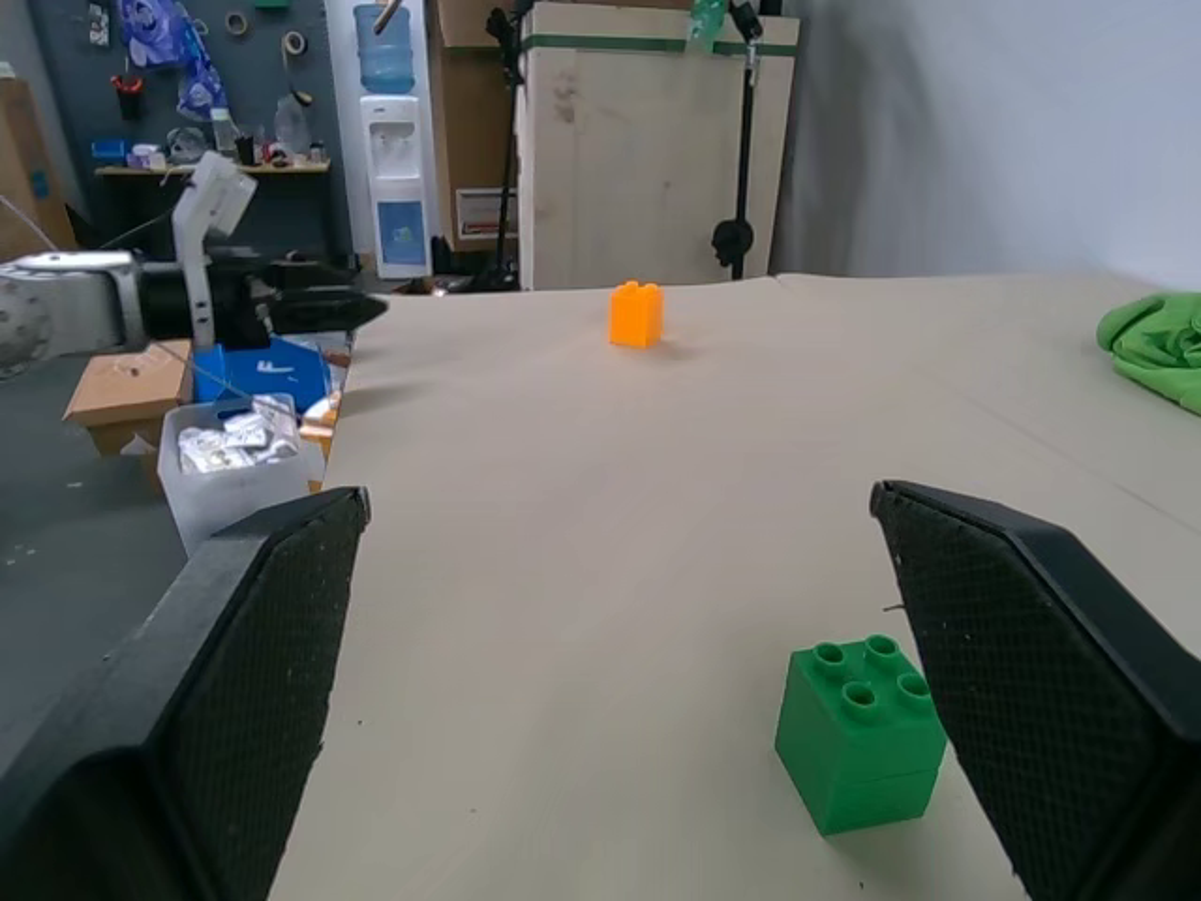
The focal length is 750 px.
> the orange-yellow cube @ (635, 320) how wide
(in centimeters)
3.8
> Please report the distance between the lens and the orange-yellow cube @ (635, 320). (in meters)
0.552
